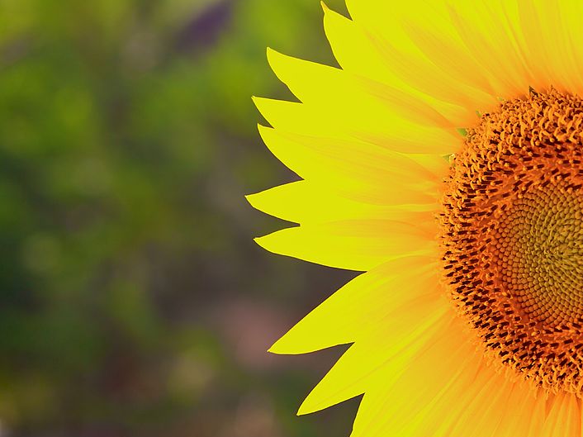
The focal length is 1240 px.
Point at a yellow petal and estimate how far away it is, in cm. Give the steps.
Pixel: (358, 127)
Opposite edges: (259, 111), (461, 144)
Size in pixels = sqrt((461 - 259)^2 + (144 - 111)^2) = 205 px
Real size ≈ 7.5 cm
Depth = focal length * real size / size in pixels = 1240 * 7.5 / 205 = 45.4 cm
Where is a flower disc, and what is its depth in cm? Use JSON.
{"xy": [566, 244], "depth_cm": 43.9}
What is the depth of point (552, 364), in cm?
45.4
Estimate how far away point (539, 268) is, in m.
0.45
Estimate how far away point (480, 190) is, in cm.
45.3
